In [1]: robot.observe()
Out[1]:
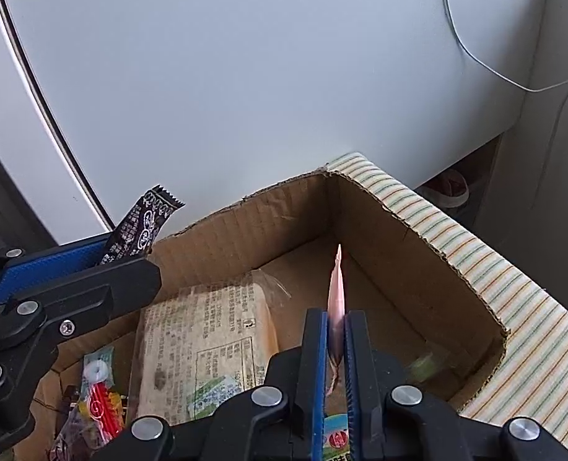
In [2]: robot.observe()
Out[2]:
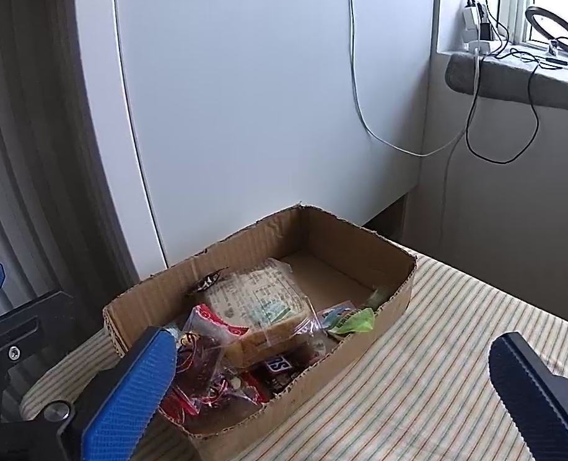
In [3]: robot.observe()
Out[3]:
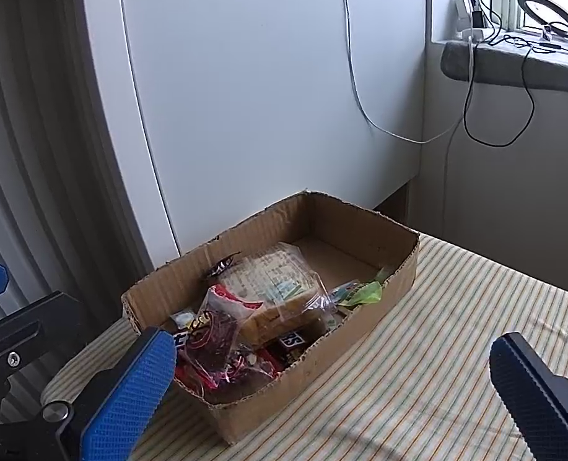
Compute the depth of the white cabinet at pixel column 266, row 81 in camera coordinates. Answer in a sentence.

From the viewpoint of this photo, the white cabinet at pixel column 266, row 81 is 45.0 cm away.

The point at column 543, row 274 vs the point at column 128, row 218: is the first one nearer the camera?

no

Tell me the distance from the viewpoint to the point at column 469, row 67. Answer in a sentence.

The depth at the point at column 469, row 67 is 64.1 cm.

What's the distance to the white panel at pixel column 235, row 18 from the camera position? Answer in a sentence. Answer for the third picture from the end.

Along the camera's viewing axis, the white panel at pixel column 235, row 18 is 22.5 cm out.

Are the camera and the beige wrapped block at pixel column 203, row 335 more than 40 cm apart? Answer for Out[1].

no

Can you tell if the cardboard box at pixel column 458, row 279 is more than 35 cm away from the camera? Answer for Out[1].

no

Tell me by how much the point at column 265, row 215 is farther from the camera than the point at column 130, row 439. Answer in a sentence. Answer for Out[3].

The extra depth of the point at column 265, row 215 over the point at column 130, row 439 is 35.0 cm.

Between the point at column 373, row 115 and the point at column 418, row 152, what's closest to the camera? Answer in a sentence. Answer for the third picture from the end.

The point at column 373, row 115 and the point at column 418, row 152 differ in depth, and the closer of them is the point at column 373, row 115.

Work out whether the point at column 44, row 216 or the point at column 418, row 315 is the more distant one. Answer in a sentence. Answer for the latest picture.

Measured from the camera, the farther of the point at column 44, row 216 and the point at column 418, row 315 is the point at column 44, row 216.

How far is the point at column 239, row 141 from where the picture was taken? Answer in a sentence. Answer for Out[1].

The range from the camera to the point at column 239, row 141 is 29.2 cm.

